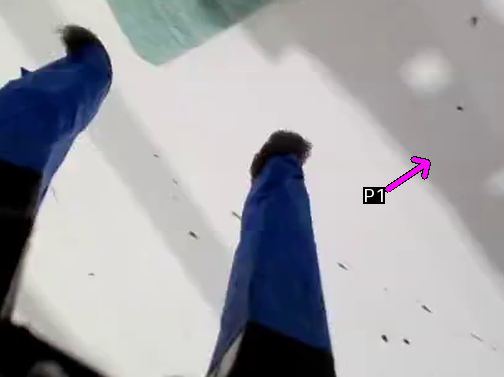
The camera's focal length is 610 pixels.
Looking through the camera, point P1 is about 18.8cm away.
